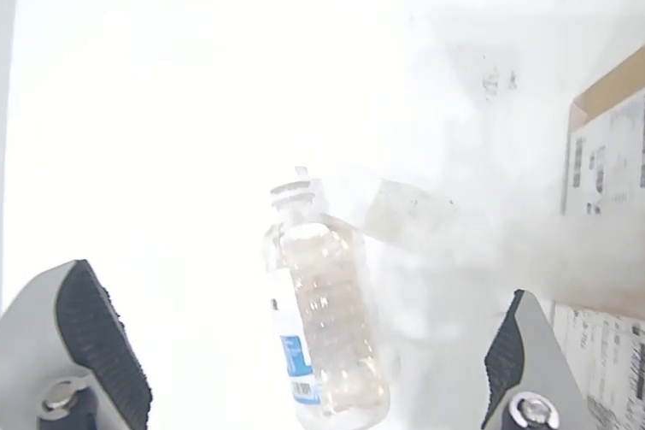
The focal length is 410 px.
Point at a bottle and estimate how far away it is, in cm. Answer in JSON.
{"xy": [319, 303], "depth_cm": 26.3}
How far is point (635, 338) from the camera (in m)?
0.19
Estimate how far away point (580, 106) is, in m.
0.27
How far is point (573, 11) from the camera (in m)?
0.28
